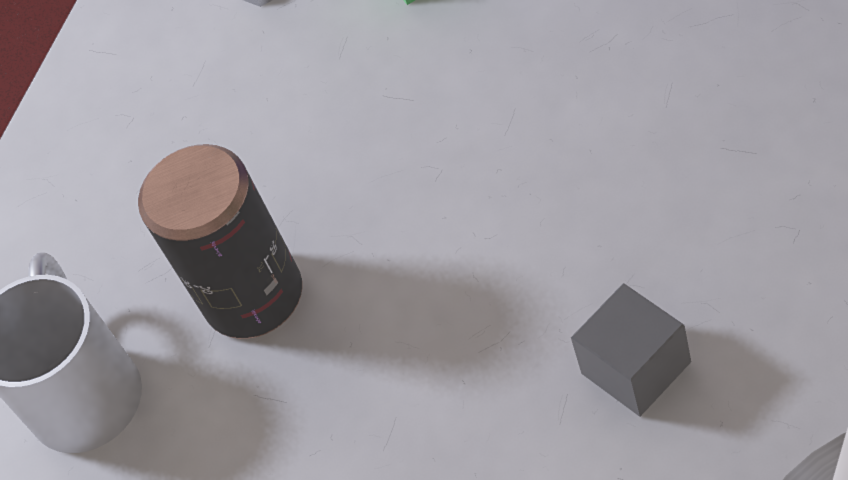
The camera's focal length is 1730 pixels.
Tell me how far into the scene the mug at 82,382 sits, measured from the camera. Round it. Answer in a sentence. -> The camera is 100 cm from the mug at 82,382.
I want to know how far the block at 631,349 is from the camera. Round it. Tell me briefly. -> Estimated at 96 cm.
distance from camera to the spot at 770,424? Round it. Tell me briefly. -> Maybe 96 cm.
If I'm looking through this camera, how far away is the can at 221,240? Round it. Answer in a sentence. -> It's 98 cm away.
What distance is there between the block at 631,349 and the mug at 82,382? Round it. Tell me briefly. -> About 32 cm, straight-line.
